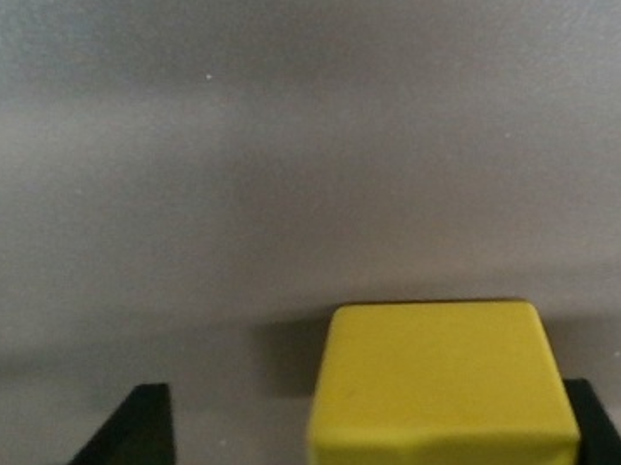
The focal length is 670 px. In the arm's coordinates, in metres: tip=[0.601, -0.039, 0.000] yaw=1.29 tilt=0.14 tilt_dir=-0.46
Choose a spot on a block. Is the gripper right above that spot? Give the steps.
Block: pixel (441, 419)
Going straight down, the gripper lands at: (364, 396)
Error right in the image ~ 0.018 m
Error up in the image ~ 0.017 m (measured in the arm's xy plane; from this camera angle, the point appears below the landing spot)
Image right, in the arm's axes = (cos(yaw), sin(yaw)) = (cos(1.29), sin(1.29)) = (0.277, 0.961)
Image up, in the arm's axes = (-sin(yaw), cos(yaw)) = (-0.961, 0.277)
Move = error right * image right + error up * image up = 0.018 * (0.277, 0.961) + 0.017 * (-0.961, 0.277) = (-0.011, 0.022) m
Target = tip + move = (0.601, -0.039) + (-0.011, 0.022) = (0.590, -0.017) m
Length of the move = sqrt((-0.011)**2 + 0.022**2) = 0.025 m
Lined up (within 0.02 m)? 0.025 >= 0.02, so no
